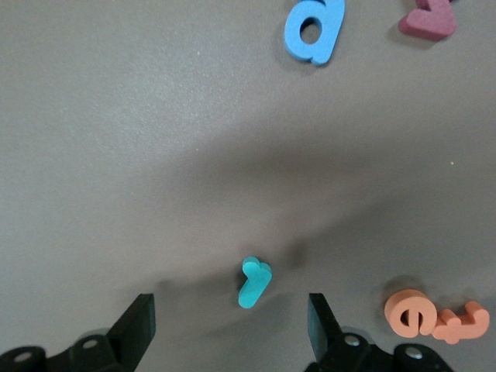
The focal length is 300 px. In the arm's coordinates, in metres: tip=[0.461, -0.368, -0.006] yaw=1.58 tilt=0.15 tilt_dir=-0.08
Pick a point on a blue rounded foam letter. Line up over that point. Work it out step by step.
Blue rounded foam letter: at (326, 13)
Going straight down, the gripper lands at: (232, 298)
Offset right in the picture ≈ 0.046 m
Offset up in the picture ≈ 0.143 m
Picture right, in the arm's axes = (cos(yaw), sin(yaw)) = (cos(1.58), sin(1.58)) = (-0.009, 1.000)
Picture up, in the arm's axes = (-sin(yaw), cos(yaw)) = (-1.000, -0.009)
Move = offset right × picture right + offset up × picture up = 0.046 × (-0.009, 1.000) + 0.143 × (-1.000, -0.009) = (-0.143, 0.045) m
Target = tip + move = (0.461, -0.368) + (-0.143, 0.045) = (0.318, -0.323) m
Distance to move = √((-0.143)² + 0.045²) = 0.150 m
Lined up before the move (within 0.02 m)? 0.150 ≥ 0.02, so no
